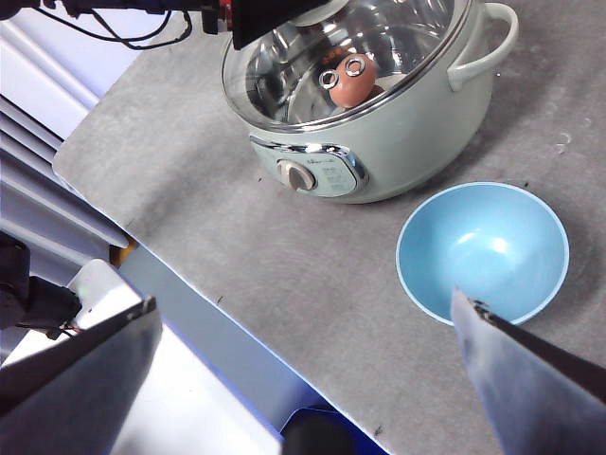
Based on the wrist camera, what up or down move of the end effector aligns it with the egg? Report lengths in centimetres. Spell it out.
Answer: Five centimetres up.
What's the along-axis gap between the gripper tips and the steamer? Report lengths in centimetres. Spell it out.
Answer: Twenty-three centimetres.
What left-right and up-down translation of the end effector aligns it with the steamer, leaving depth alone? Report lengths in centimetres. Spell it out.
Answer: Six centimetres right; one centimetre up.
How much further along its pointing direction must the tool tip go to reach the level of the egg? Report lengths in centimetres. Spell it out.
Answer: Thirty-three centimetres.
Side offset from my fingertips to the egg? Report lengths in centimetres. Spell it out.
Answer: Four centimetres right.
